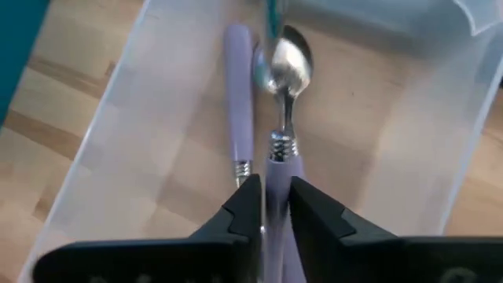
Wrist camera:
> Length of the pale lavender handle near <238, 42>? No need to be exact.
Approx. 8 centimeters.
